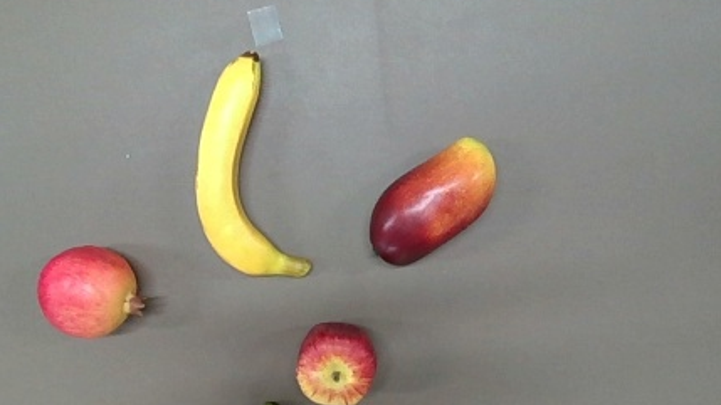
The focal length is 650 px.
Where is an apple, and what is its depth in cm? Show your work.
Position in the image: (336, 360)
Edge pixels: (297, 360), (374, 368)
Apparent span = √((374 - 297)² + (368 - 360)²) = 77 px
Real span ≈ 6.3 cm
Depth = focal length × real span / apparent span = 650 × 6.3 / 77 = 53.2 cm
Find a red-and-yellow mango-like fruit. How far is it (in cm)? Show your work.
Position in the image: (444, 194)
Edge pixels: (372, 243), (493, 162)
Apparent span = √((493 - 372)² + (243 - 162)²) = 146 px
Real span ≈ 11.5 cm
Depth = focal length × real span / apparent span = 650 × 11.5 / 146 = 51.2 cm
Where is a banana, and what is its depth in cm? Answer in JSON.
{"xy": [231, 234], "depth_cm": 54.0}
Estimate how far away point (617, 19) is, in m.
0.528
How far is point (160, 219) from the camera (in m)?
0.573
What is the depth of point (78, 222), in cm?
57.6
